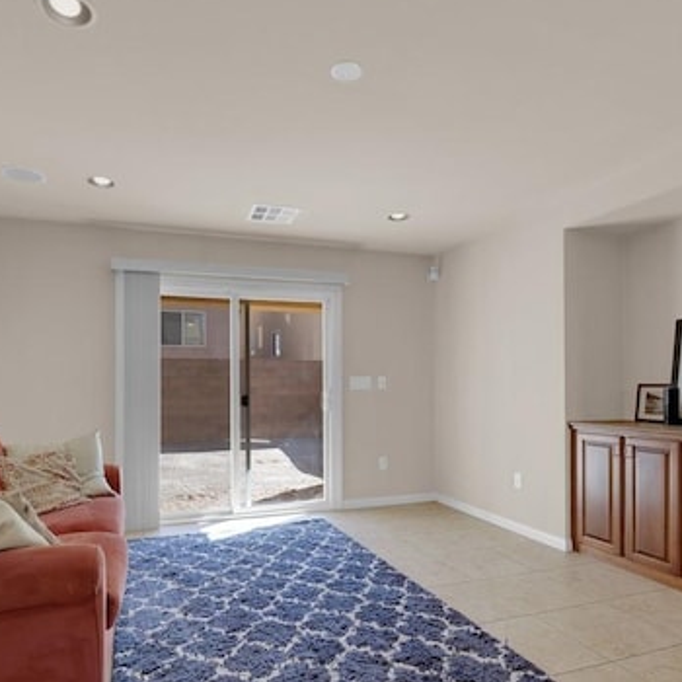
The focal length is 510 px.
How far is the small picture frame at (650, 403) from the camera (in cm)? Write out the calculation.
Opposite edges: (652, 383), (652, 422)
Physical size ≈ 26.5 cm
Size in pixels = 422 - 383 = 39 px
Depth = focal length * physical size / size in pixels = 510 * 26.5 / 39 = 346.5 cm
